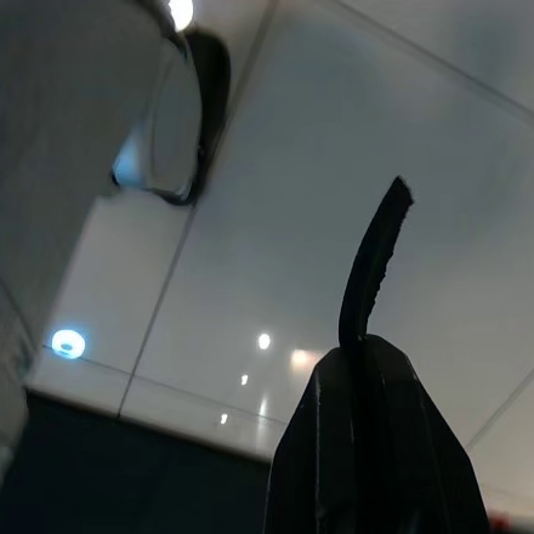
> Actual length of the thin dark strip, please.
1: 0.038 m 2: 0.059 m 3: 0.091 m
1
